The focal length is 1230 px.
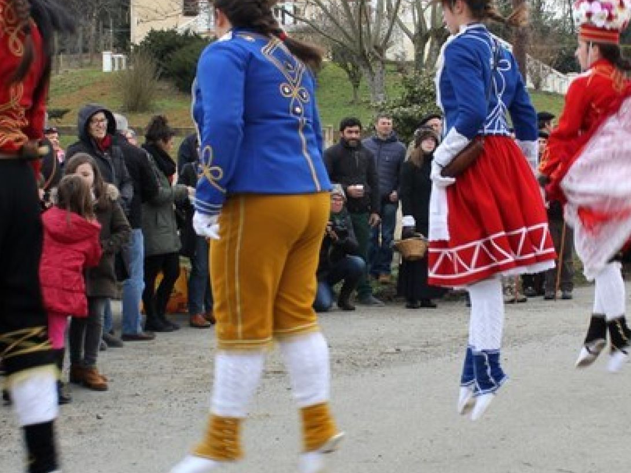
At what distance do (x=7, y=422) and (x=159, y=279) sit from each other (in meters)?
4.26

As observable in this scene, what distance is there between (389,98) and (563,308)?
343 inches

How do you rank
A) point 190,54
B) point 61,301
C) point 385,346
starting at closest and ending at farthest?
point 61,301 → point 385,346 → point 190,54

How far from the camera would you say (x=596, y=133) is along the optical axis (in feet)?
20.5

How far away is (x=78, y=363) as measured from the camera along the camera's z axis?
8.70 m

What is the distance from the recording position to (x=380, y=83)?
74.5 ft

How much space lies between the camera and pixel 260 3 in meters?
4.97

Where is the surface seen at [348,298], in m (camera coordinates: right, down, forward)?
(0.35, 0.66, 13.08)

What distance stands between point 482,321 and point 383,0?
17.4m

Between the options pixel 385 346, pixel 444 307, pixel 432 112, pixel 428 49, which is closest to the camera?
pixel 385 346

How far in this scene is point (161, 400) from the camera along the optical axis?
27.1 ft

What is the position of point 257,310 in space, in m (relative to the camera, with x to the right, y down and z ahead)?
(-0.23, 0.29, 4.89)

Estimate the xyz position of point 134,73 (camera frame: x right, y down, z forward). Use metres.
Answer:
(-4.05, -3.66, 27.25)

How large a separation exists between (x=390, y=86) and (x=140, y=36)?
413 inches

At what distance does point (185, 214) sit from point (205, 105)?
7064 mm

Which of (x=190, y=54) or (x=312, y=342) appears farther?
(x=190, y=54)

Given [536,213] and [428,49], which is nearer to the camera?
[536,213]

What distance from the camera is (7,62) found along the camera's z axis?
4.10 m

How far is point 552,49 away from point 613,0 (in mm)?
30415

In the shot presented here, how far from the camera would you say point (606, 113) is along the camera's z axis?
6.29m

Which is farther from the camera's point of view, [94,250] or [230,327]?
[94,250]

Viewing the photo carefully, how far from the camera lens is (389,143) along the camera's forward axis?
1447 centimetres

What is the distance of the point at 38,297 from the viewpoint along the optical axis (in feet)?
14.1
